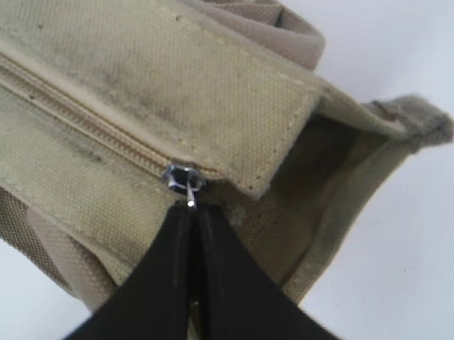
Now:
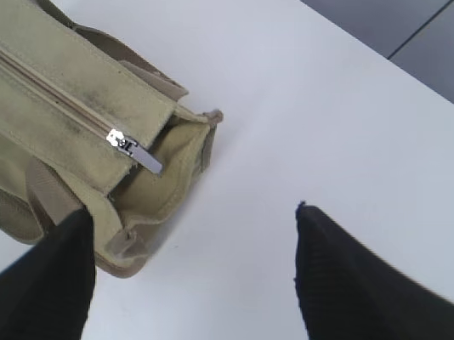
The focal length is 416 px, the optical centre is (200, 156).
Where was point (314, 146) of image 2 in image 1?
out of view
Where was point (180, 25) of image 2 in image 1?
out of view
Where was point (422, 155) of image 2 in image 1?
out of view
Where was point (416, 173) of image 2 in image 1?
out of view
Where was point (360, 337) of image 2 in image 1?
on the gripper
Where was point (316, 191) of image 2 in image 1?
out of view
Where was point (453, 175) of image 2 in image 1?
out of view
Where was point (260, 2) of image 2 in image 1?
out of view
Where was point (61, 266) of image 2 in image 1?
on the gripper
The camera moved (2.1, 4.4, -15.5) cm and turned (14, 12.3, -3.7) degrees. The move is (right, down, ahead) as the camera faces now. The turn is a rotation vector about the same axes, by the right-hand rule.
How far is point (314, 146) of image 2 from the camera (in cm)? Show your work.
Same point in image 1: out of view, so can't triangulate
Estimated depth ≈ 44.3 cm
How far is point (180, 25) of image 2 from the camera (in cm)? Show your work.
Same point in image 1: out of view, so can't triangulate
Estimated depth ≈ 46.7 cm
